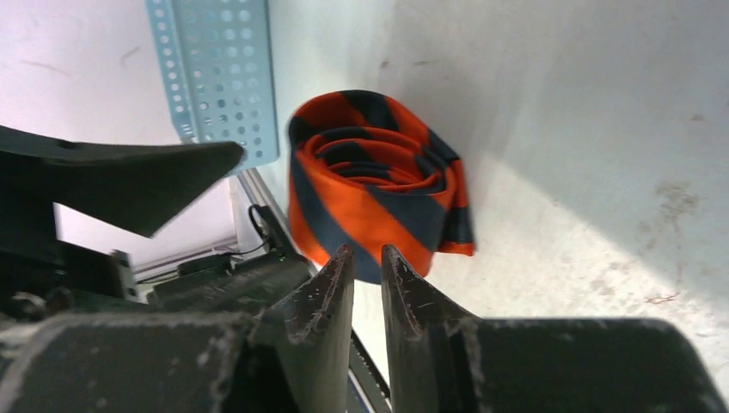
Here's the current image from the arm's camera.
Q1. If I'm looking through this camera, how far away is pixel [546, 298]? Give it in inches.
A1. I'd say 6.2 inches.

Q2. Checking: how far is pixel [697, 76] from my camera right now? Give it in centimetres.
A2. 9.7 centimetres from the camera.

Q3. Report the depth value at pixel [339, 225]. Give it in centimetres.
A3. That's 16.5 centimetres.

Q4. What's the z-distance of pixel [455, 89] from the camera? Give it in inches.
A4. 6.7 inches from the camera.

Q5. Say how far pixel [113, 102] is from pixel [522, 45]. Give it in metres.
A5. They're about 0.584 metres apart.

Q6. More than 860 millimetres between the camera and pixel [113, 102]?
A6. no

